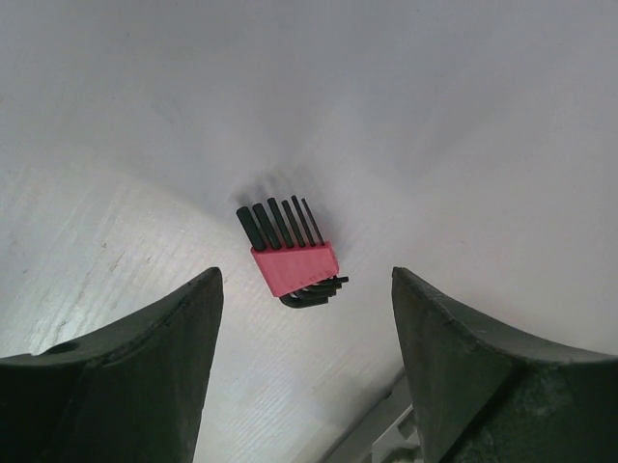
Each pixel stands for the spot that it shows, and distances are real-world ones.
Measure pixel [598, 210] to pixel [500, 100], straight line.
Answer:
Going straight from pixel [598, 210] to pixel [500, 100] covers 9.7 cm.
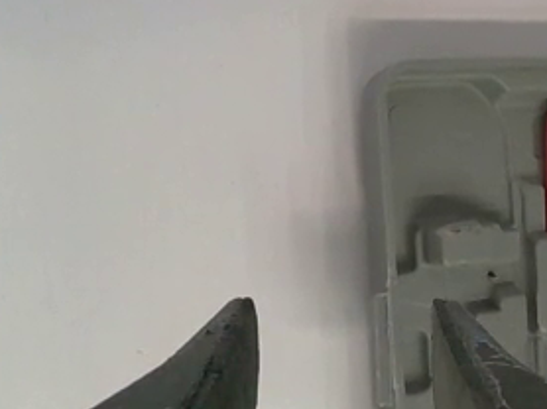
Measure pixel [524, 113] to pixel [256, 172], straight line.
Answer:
Going straight from pixel [524, 113] to pixel [256, 172] covers 12.0 cm.
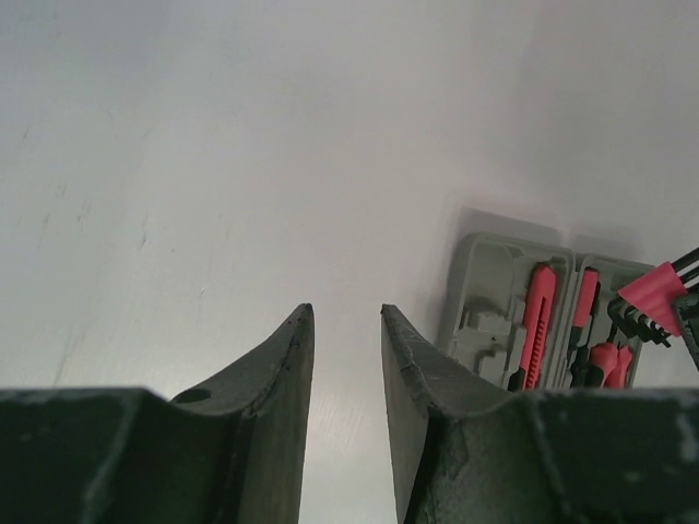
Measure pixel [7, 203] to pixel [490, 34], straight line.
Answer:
Going straight from pixel [7, 203] to pixel [490, 34] covers 34.4 cm.
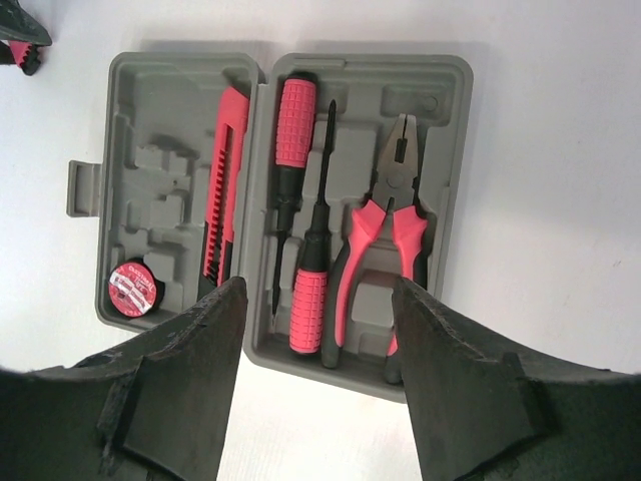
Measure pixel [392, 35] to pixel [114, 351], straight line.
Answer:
Going straight from pixel [392, 35] to pixel [114, 351] covers 23.9 cm.
